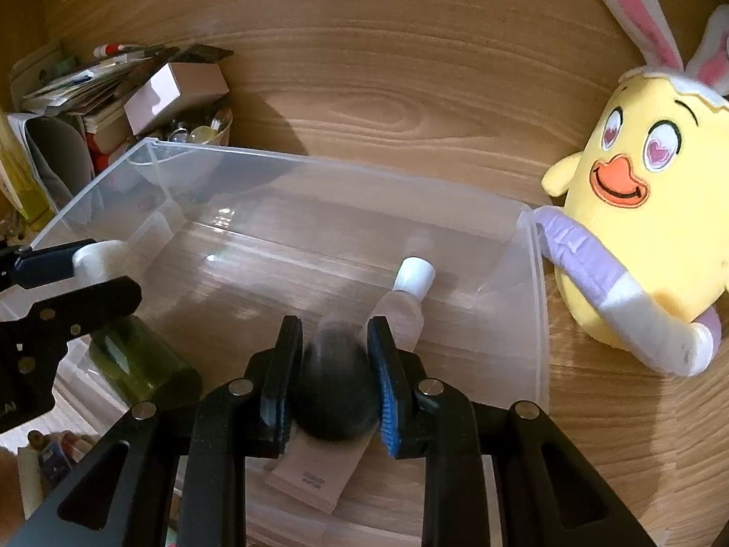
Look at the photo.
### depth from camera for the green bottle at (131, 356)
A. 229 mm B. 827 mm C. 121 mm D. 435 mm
C

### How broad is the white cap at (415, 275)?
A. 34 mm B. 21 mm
B

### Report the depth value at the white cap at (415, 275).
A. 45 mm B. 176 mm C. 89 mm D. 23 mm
B

